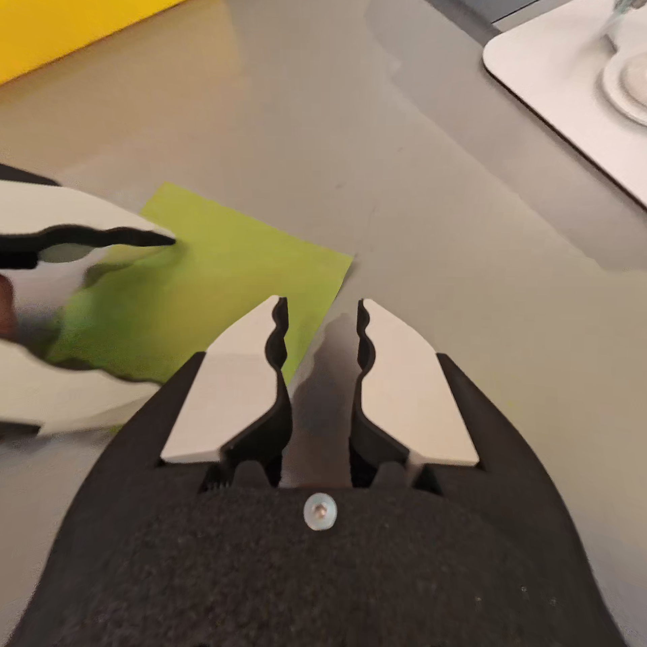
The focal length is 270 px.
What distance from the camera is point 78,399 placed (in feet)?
0.366

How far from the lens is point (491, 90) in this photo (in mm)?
213

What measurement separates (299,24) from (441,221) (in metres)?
0.234

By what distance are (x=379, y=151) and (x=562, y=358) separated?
18.1 centimetres

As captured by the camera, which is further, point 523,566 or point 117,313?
point 117,313

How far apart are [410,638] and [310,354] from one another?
0.416 feet

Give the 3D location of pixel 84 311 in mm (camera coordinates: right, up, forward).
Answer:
(-152, 8, 172)

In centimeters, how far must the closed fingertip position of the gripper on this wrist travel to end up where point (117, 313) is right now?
13.2

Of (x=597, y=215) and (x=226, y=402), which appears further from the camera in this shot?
(x=597, y=215)

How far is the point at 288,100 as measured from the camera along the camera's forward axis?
0.219 m

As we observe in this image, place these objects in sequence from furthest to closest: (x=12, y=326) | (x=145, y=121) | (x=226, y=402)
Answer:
(x=145, y=121) > (x=12, y=326) > (x=226, y=402)

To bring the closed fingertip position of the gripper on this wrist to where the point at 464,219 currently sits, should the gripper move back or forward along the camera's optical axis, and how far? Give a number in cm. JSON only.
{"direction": "forward", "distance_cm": 3.9}

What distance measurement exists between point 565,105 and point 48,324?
389 millimetres

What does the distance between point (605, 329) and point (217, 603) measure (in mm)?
217

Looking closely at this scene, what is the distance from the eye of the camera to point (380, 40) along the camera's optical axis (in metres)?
0.235

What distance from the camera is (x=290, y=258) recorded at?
178 millimetres

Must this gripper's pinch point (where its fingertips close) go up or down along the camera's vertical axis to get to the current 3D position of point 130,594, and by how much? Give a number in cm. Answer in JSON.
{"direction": "down", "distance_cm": 5.0}

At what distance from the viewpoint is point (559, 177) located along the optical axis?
7.40 inches

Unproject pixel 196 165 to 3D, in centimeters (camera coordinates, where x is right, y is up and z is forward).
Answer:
(-9.5, 11.8, 20.3)

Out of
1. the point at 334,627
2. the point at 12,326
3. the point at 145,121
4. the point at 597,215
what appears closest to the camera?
the point at 334,627

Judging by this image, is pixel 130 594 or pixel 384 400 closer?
pixel 130 594

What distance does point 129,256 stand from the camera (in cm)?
18.3

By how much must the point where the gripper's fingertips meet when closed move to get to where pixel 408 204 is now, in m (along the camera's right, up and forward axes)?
(0.060, 0.072, 0.044)

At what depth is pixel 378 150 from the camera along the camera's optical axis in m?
0.201

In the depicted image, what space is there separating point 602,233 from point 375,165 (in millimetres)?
154

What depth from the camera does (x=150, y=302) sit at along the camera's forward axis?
17.3cm

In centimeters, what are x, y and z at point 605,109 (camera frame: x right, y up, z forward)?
(20.6, 15.7, 19.8)
